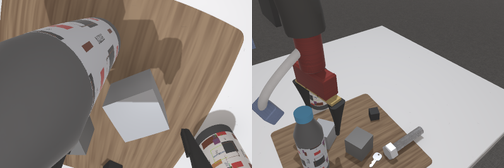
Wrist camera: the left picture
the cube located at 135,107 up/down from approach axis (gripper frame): up: 1.3 centimeters
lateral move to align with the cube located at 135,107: right: 0.6 centimeters
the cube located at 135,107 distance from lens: 13.0 centimeters
